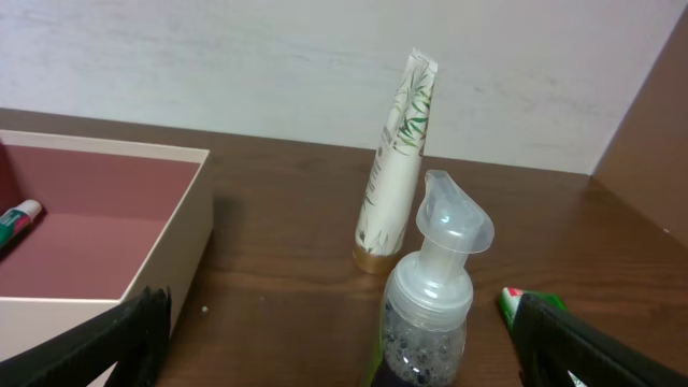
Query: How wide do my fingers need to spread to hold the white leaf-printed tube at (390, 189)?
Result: 0.040 meters
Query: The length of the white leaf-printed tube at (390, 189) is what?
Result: 0.207 meters
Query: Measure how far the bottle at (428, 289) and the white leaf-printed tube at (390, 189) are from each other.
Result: 0.146 meters
